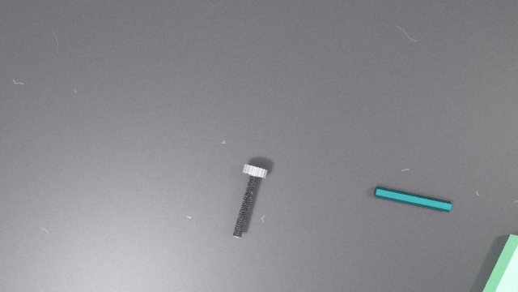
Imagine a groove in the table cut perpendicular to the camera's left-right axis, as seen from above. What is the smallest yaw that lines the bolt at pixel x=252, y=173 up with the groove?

approx. 15 degrees

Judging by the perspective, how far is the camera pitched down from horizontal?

approx. 86 degrees

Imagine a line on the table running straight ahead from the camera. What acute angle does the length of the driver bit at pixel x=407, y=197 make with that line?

approx. 78 degrees

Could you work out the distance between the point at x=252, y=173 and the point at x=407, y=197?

approx. 12.4 centimeters

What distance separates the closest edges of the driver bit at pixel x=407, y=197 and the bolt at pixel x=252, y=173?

approx. 8.8 centimeters

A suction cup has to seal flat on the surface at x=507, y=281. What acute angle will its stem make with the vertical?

approx. 0 degrees

